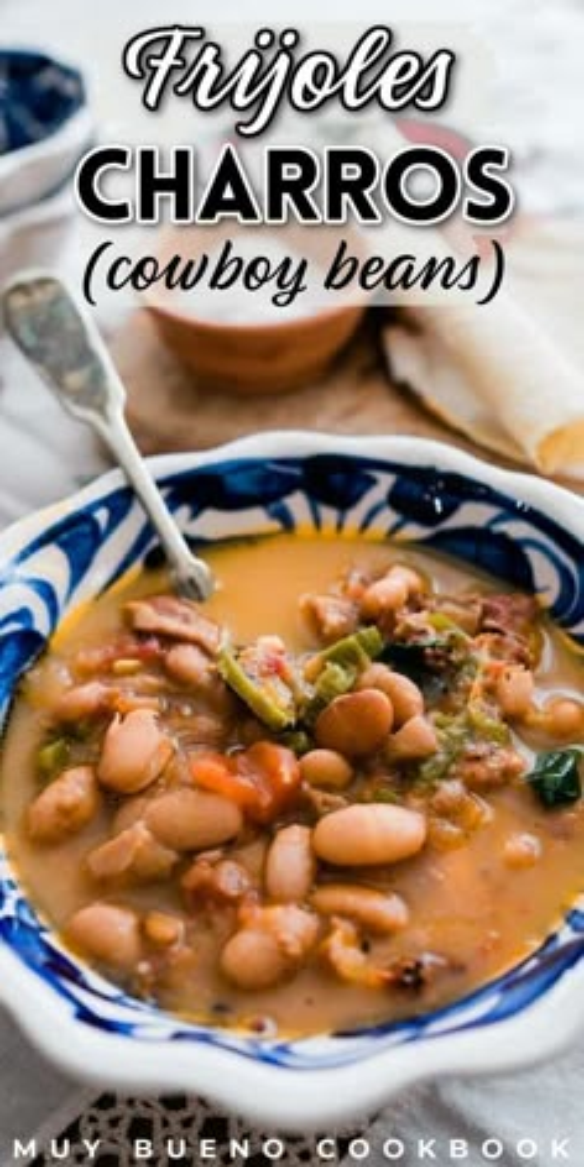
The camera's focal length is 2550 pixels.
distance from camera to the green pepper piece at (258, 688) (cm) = 39.0
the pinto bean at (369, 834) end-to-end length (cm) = 1.6
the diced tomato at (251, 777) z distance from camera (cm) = 37.9
